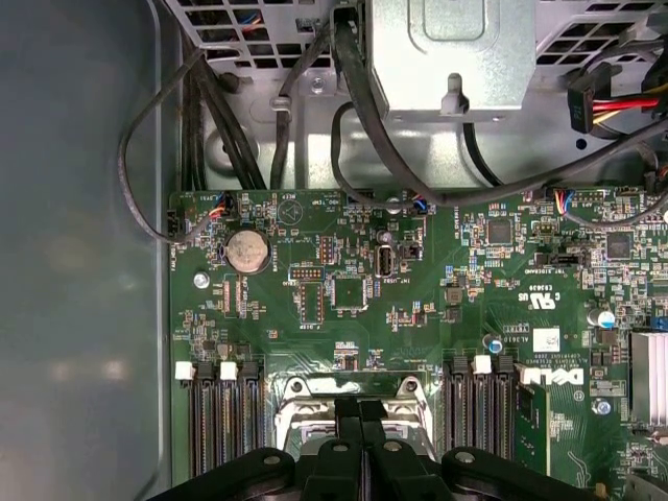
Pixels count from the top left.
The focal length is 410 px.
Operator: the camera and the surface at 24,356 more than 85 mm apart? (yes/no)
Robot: yes
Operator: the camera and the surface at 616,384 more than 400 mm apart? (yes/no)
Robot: no
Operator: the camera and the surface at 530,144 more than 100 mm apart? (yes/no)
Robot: yes
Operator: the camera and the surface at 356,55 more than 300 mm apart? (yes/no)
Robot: no
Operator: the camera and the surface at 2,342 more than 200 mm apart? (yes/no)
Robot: no
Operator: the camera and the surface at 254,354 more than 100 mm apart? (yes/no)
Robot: yes
